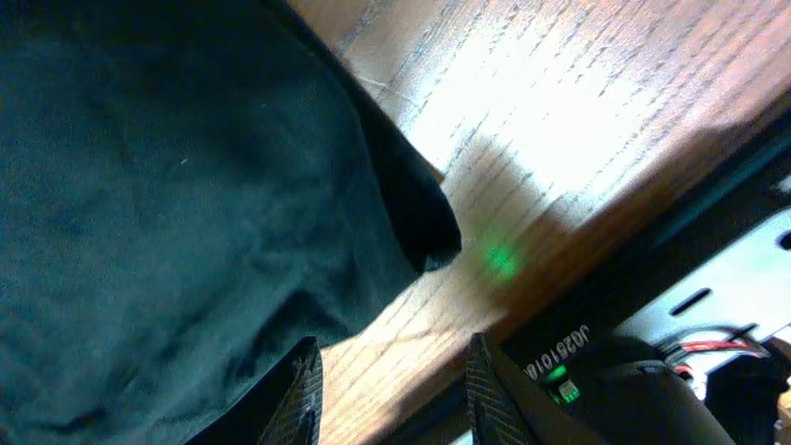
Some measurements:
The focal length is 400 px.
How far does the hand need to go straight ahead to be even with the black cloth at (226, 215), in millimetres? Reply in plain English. The axial distance from the jaws to the black cloth at (226, 215) is 46 millimetres.
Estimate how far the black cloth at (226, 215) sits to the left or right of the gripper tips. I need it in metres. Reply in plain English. The horizontal offset in the image from the tool tip to the black cloth at (226, 215) is 0.053 metres to the left.
